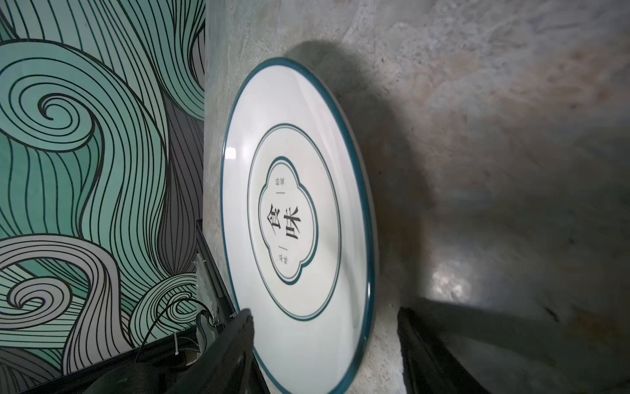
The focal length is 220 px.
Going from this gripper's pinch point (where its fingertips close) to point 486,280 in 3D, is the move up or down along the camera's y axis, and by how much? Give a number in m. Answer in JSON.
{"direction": "up", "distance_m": 0.024}

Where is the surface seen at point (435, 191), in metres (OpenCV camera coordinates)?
(0.042, -0.001, 0.084)

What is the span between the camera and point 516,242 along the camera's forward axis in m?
0.07

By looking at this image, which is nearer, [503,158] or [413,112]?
[503,158]

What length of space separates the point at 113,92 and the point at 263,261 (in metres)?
0.37

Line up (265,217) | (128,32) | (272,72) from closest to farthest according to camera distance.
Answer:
(272,72)
(265,217)
(128,32)

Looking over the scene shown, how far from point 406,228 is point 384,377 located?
0.07 metres

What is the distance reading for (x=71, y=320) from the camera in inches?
16.18

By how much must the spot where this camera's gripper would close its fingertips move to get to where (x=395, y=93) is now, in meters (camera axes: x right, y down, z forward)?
(0.032, -0.091, 0.000)

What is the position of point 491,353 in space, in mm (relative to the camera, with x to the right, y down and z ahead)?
(55, 49, 73)

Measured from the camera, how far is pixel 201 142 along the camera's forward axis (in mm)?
438

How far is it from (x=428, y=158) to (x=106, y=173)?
0.50 metres

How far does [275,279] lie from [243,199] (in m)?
0.08

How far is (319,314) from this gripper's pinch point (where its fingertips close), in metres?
0.04

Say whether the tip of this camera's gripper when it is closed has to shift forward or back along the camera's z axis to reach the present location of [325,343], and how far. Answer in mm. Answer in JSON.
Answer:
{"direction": "forward", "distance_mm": 31}

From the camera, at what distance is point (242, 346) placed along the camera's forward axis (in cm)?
8.3

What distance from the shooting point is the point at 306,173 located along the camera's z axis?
0.452ft

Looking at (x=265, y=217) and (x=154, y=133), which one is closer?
(x=265, y=217)

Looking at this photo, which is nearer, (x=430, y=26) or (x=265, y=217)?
(x=430, y=26)

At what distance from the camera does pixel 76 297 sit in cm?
40.4

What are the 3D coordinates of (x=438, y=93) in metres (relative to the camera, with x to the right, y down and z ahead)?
(0.042, -0.034, 0.081)

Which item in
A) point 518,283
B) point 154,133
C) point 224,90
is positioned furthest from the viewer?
point 154,133

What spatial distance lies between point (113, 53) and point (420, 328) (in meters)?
0.50

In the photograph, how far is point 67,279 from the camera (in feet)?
1.28

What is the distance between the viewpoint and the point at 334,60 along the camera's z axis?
0.12 m

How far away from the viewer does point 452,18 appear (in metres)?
0.08

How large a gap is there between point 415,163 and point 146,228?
523mm
